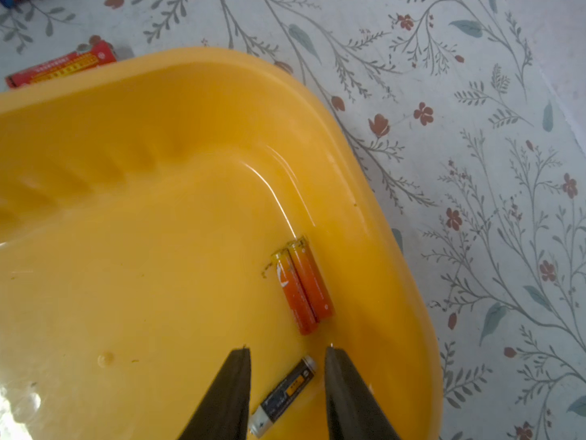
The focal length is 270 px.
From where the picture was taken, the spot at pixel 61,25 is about 5.7 inches away.
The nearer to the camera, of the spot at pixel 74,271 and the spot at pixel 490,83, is the spot at pixel 74,271.
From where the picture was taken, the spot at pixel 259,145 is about 5.7 inches away.
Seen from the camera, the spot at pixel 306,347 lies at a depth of 6.1 inches.
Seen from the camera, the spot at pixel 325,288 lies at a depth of 6.1 inches.
